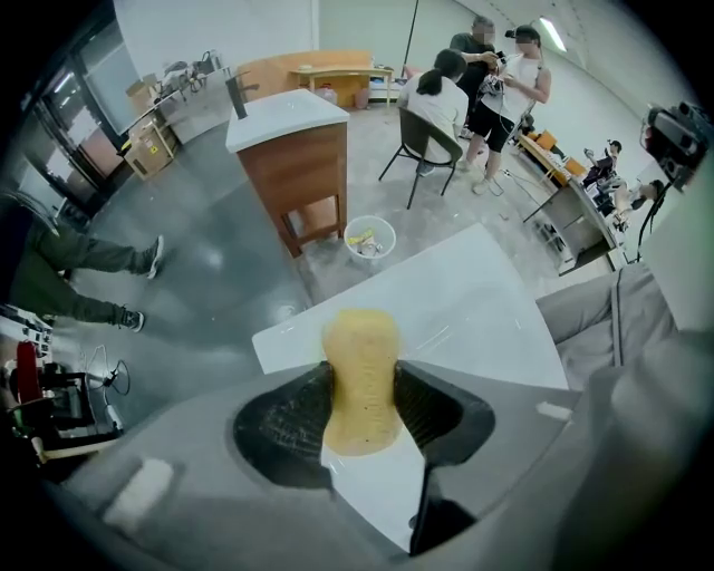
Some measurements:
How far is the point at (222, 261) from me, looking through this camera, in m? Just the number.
0.73
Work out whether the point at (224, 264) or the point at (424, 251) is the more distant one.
point at (224, 264)
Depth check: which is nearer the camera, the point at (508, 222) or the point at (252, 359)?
point at (252, 359)
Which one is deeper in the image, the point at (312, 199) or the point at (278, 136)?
point at (312, 199)
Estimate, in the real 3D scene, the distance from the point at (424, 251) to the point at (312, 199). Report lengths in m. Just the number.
0.67
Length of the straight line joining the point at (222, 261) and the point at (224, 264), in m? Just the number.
0.03
